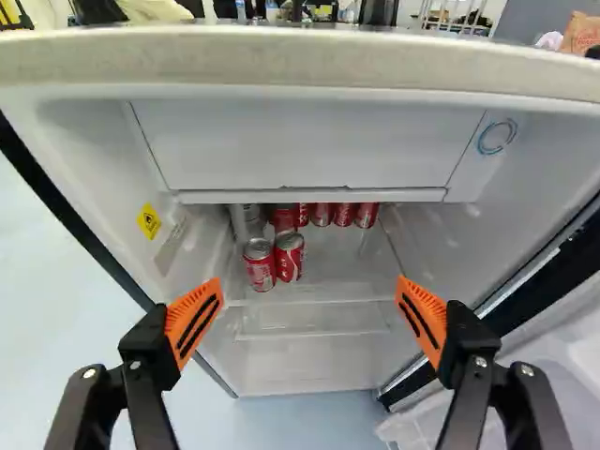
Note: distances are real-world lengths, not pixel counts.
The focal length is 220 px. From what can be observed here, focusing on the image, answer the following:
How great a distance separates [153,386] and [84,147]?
17.6 cm

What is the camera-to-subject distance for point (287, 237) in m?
0.433

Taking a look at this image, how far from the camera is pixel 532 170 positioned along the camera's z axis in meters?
0.218

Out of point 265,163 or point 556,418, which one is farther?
point 265,163

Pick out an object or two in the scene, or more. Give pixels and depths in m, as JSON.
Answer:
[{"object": "yellow label", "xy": [148, 219], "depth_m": 0.234}]

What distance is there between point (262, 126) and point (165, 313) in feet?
0.552

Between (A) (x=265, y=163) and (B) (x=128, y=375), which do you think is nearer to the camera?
(B) (x=128, y=375)

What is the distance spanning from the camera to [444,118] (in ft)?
0.699

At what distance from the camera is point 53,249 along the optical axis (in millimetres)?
1020

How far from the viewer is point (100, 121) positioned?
6.72 inches

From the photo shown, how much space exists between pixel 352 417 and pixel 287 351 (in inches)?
9.99

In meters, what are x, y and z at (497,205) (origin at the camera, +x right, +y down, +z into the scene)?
(0.221, -0.034, 0.261)

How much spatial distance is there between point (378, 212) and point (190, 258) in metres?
0.478

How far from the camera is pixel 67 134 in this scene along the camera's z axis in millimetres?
149

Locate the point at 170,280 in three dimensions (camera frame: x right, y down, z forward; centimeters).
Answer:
(-17.1, 5.7, 27.4)

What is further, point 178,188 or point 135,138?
point 178,188

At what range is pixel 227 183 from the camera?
24.9 cm

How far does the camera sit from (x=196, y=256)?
34.4 centimetres
